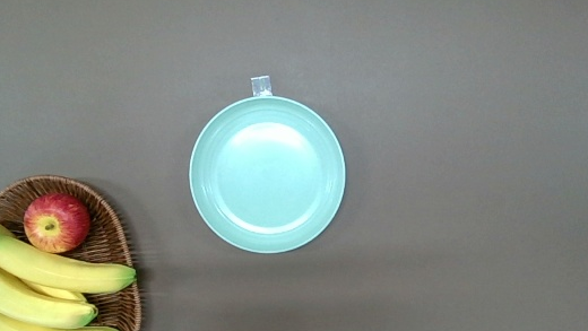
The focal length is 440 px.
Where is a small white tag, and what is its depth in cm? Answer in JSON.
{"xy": [260, 86], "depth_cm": 56.3}
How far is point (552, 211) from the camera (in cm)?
56.2
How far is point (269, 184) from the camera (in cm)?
57.0
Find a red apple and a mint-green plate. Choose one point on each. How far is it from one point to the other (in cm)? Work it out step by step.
Red apple: at (57, 224), depth: about 53.3 cm
Mint-green plate: at (267, 173), depth: about 56.9 cm
Difference in the image plane: about 26.5 cm
Depth difference = 56.9 - 53.3 = 3.6 cm
Total distance = sqrt(difference in the image plane^2 + depth difference^2) = sqrt(26.5^2 + 3.6^2) = 26.7 cm
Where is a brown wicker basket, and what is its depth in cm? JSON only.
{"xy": [119, 242], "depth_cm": 57.2}
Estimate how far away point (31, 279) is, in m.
0.532
